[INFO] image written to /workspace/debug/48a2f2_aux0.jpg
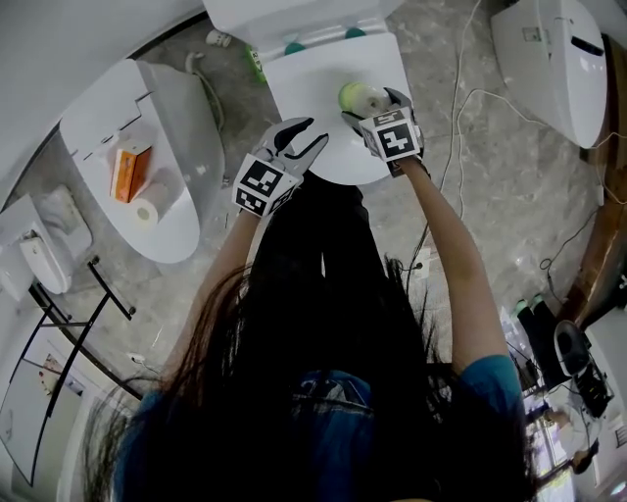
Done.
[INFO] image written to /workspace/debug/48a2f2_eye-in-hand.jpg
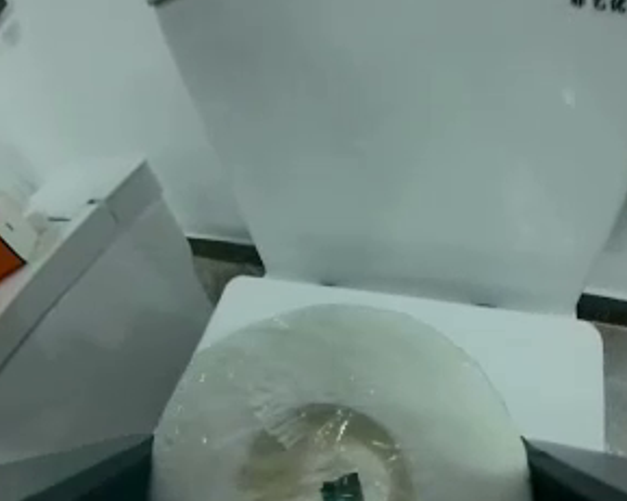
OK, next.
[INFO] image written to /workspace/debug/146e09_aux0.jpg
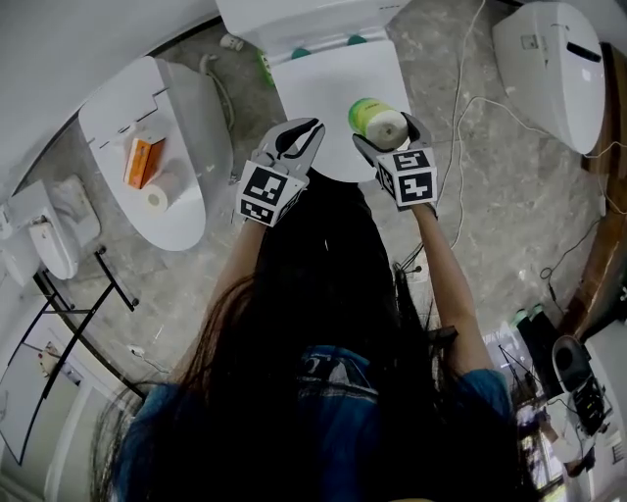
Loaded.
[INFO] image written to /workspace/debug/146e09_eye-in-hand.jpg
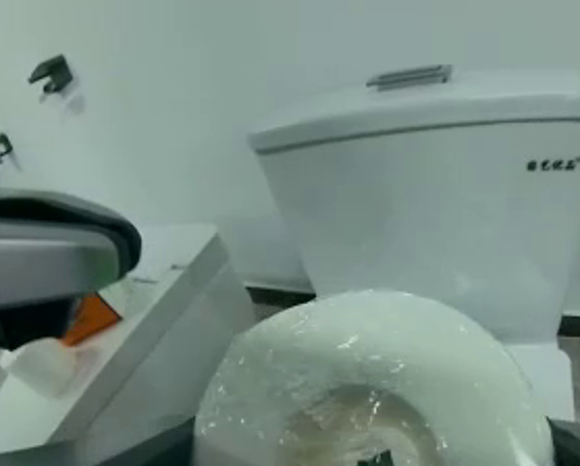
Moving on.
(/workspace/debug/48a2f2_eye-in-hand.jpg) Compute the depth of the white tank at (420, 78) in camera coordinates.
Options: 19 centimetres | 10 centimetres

19 centimetres

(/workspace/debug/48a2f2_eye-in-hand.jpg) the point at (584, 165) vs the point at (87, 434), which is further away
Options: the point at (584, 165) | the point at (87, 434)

the point at (87, 434)

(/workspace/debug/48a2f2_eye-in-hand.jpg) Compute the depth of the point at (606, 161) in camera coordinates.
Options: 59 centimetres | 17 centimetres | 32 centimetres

17 centimetres

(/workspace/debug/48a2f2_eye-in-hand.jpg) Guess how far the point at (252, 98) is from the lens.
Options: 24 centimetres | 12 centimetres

24 centimetres

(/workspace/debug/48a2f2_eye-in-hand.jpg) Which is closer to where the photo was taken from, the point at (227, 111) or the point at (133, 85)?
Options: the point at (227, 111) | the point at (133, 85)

the point at (227, 111)

